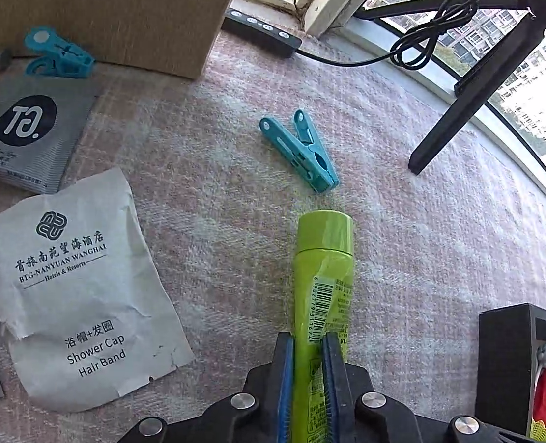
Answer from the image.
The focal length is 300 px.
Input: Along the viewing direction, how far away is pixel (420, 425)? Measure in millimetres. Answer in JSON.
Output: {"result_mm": 63}
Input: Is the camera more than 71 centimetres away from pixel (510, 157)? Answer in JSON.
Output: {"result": false}
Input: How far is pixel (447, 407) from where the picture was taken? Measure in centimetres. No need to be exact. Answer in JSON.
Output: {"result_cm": 15}
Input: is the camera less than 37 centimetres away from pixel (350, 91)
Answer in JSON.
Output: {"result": true}
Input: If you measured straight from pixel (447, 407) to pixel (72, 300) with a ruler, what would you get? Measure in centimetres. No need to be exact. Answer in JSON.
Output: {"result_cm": 22}
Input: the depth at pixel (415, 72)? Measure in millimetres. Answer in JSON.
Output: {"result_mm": 271}
